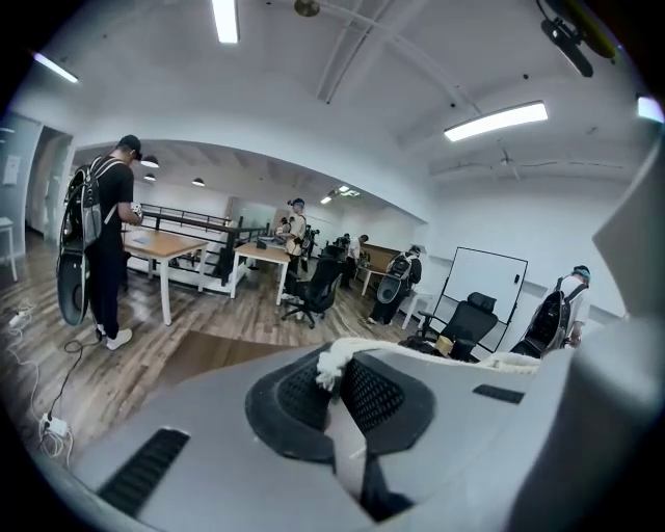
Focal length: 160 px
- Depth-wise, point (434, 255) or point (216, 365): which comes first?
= point (216, 365)
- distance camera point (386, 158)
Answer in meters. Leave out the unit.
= 2.39
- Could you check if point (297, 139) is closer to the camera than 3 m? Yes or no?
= Yes.
